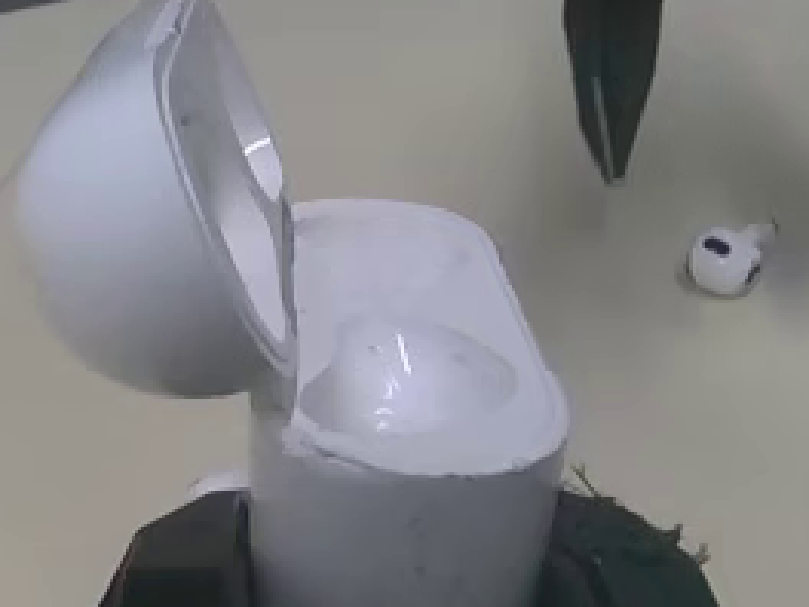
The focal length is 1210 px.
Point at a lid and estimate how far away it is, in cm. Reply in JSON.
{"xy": [133, 200], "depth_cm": 6.8}
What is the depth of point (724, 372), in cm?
27.2
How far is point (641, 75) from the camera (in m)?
0.27
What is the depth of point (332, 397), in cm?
7.8
